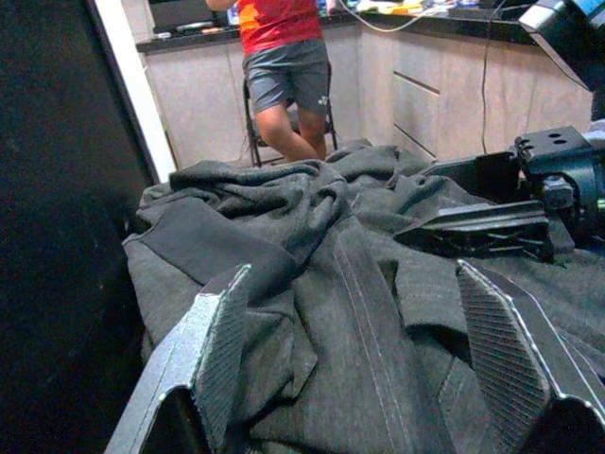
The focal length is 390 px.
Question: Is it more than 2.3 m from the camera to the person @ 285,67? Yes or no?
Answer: No.

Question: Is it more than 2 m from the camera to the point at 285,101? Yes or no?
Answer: No.

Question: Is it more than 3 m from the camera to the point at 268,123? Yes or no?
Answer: No.

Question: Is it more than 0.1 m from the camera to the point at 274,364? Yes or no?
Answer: Yes.

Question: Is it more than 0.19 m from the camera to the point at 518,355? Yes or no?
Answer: No.

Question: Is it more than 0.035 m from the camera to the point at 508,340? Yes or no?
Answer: Yes.

